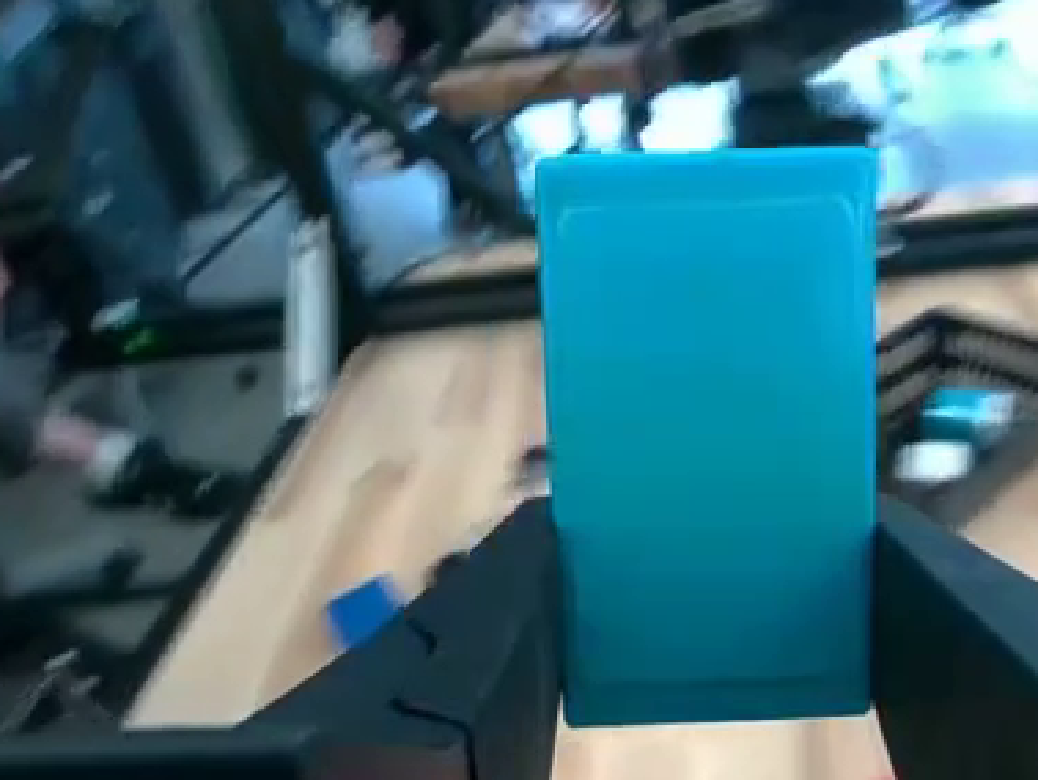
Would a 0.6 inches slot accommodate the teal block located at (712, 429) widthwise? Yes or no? No
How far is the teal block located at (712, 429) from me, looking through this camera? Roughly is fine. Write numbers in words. Four inches
